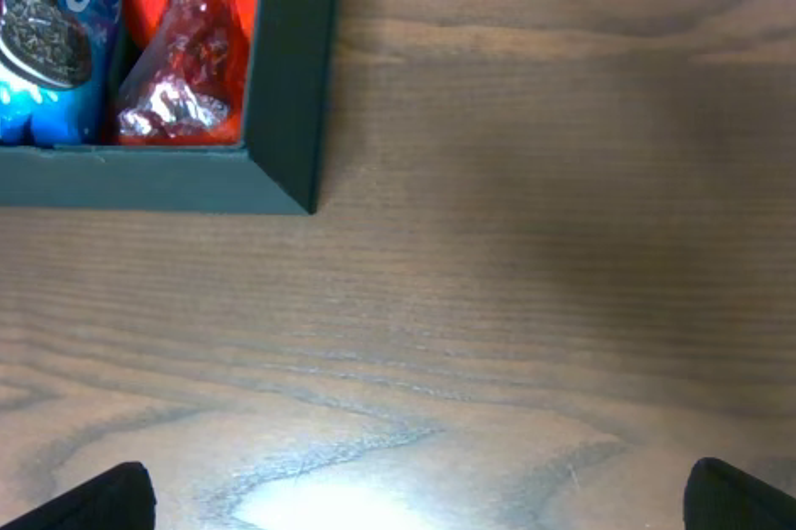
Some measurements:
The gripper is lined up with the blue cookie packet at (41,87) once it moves 6 in left and 2 in up.
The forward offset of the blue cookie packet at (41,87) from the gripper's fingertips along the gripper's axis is 6 in.
